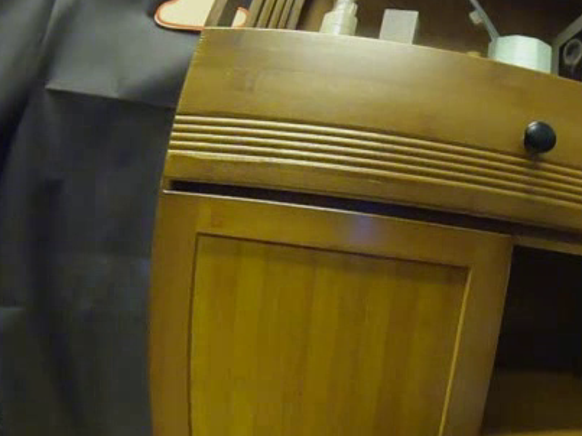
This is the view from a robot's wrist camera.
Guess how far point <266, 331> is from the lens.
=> 34.5 cm
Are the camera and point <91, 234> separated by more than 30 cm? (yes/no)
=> yes
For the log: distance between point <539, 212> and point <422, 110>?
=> 12.5 cm
